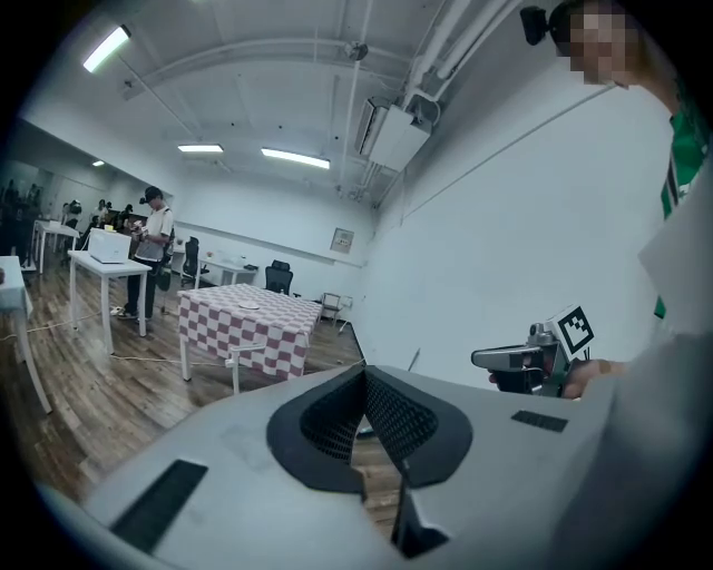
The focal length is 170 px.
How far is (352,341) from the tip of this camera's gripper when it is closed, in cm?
303.8

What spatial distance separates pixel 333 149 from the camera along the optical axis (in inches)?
100.67

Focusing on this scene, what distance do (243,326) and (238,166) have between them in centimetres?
431.4

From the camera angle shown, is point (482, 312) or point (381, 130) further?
point (381, 130)

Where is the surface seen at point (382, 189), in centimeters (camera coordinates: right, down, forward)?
(45.6, -204.3, 329.7)

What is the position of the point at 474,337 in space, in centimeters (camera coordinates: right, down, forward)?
(59.0, 27.5, 76.9)

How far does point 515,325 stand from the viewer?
0.563 m

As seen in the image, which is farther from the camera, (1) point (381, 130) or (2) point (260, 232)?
(2) point (260, 232)

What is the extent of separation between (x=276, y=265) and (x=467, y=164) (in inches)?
120.39

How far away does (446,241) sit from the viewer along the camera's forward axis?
47.52 inches

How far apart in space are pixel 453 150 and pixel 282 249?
371.9 cm

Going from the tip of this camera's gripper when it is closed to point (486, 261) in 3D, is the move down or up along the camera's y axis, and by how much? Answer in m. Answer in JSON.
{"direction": "up", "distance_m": 0.189}

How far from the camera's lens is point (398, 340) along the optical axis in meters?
1.559

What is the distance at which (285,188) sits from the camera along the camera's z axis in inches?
139.21

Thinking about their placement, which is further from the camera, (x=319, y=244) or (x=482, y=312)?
(x=319, y=244)

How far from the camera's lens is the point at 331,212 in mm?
3810

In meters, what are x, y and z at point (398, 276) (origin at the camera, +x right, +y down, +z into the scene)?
(0.434, -0.105, 1.949)

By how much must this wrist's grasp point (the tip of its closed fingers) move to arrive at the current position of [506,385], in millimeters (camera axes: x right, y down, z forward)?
(209, 97, 73)

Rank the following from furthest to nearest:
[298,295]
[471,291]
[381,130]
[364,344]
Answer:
[298,295], [364,344], [381,130], [471,291]

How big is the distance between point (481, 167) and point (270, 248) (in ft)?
13.384

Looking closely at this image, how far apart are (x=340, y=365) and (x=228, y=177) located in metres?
5.024

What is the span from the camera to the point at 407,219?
210.0cm

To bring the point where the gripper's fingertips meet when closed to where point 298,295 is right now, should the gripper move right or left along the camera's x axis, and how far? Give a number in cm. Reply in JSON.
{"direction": "left", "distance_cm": 109.8}

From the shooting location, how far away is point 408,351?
1338 millimetres

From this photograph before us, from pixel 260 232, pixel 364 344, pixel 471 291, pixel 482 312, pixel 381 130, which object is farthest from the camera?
pixel 260 232

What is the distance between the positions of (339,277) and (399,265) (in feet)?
7.375

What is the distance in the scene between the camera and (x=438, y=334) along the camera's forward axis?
1.054 m
